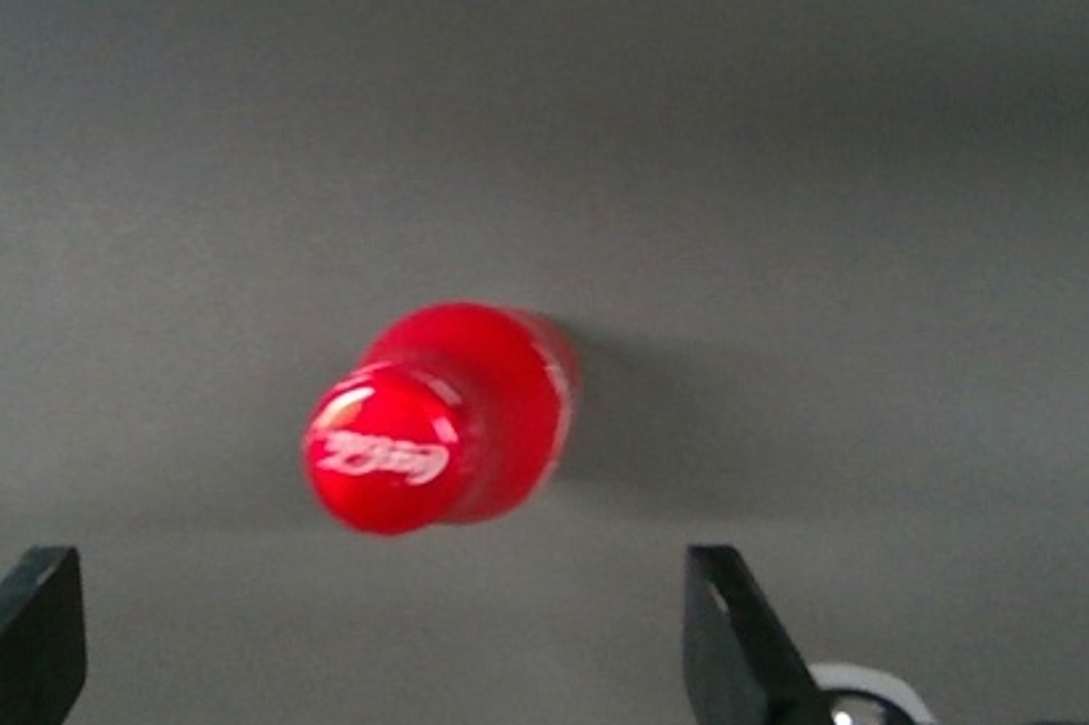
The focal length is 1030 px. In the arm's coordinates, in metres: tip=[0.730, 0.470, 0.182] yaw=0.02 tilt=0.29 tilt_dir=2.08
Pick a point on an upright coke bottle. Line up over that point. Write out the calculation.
Upright coke bottle: pixel (439, 418)
Going straight down, the gripper lands at: (395, 543)
Gap right in the image ~ 0.008 m
Gap up in the image ~ 0.022 m
Image right, in the arm's axes = (cos(yaw), sin(yaw)) = (cos(0.02), sin(0.02)) = (1.000, 0.020)
Image up, in the arm's axes = (-sin(yaw), cos(yaw)) = (-0.020, 1.000)
Move = gap right * image right + gap up * image up = 0.008 * (1.000, 0.020) + 0.022 * (-0.020, 1.000) = (0.008, 0.022) m
New position = tip + move = (0.730, 0.470) + (0.008, 0.022) = (0.738, 0.492) m
Length of the move = sqrt(0.008**2 + 0.022**2) = 0.023 m
Lined up before moving (within 0.02 m)? 0.023 >= 0.02, so no
